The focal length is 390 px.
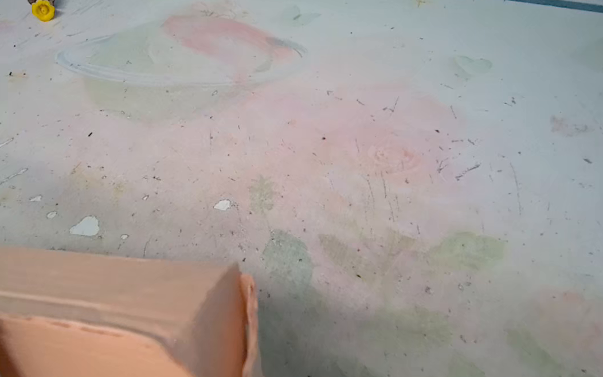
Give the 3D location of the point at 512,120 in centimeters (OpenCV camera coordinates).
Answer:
(17.5, -5.3, 37.4)

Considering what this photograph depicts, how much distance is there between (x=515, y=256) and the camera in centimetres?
27.6

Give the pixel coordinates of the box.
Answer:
(95, 374)

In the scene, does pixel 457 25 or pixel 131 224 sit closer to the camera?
pixel 131 224

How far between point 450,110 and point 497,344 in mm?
206

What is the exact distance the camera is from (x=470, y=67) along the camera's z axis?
0.426m

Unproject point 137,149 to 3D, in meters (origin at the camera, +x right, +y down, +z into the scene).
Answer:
(-0.141, -0.031, 0.318)

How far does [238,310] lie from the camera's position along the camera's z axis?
94 millimetres

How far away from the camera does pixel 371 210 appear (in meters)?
0.292

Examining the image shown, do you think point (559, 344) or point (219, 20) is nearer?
point (559, 344)

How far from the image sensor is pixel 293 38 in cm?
45.2

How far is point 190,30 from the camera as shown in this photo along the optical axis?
1.494 ft

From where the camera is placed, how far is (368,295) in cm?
24.6

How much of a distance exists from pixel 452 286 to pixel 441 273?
10 millimetres

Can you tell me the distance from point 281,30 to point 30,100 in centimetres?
27.9

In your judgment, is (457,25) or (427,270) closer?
(427,270)

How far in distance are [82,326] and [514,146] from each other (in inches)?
13.91

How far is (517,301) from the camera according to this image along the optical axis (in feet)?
0.833
